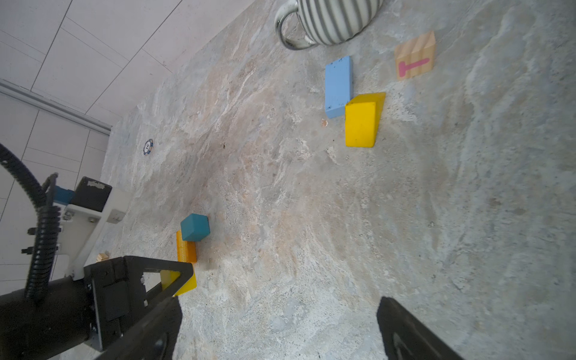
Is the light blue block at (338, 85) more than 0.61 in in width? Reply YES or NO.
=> YES.
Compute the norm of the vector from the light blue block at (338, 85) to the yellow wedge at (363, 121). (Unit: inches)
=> ~2.3 in.
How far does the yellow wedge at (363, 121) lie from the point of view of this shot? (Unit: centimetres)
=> ~20.1 cm.
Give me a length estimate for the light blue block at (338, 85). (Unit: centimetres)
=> ~6.4 cm.
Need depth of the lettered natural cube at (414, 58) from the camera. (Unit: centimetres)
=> ~18.3 cm.
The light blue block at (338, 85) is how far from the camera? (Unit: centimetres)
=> ~23.0 cm.
